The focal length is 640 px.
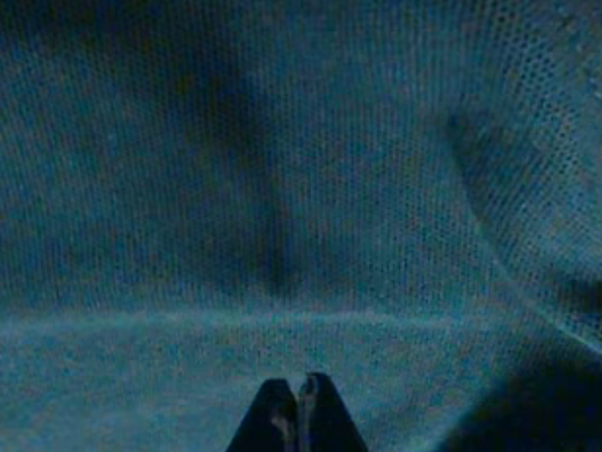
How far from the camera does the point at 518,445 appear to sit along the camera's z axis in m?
0.135

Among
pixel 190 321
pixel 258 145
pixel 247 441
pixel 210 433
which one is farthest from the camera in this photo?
pixel 210 433

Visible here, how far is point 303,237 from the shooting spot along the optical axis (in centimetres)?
10.6

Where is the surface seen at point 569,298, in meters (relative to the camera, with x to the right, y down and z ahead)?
(0.045, 0.012, 0.108)

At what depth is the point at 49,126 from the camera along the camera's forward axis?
0.304 ft

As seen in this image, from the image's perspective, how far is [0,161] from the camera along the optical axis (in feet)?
0.314

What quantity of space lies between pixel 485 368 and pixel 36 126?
94 millimetres

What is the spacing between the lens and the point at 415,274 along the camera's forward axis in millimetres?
108

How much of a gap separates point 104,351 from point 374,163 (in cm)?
6.6

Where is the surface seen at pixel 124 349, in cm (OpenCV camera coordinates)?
(-3.4, 2.4, 12.5)

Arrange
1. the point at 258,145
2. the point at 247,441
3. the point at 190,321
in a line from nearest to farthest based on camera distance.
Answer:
the point at 247,441 → the point at 258,145 → the point at 190,321

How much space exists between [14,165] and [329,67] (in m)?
0.050

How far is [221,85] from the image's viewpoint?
0.298 ft

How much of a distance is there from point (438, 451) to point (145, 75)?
0.344 feet

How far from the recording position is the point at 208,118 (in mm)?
94

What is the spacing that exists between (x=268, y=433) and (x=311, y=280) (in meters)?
0.038

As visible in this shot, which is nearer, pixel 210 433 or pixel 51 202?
pixel 51 202

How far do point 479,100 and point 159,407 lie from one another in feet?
0.304

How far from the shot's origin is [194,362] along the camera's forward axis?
128mm

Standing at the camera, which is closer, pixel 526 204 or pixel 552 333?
pixel 526 204

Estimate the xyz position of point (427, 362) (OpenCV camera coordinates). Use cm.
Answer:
(2.5, 2.7, 12.8)

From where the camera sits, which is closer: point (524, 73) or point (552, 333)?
point (524, 73)

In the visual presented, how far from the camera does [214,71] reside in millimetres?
90
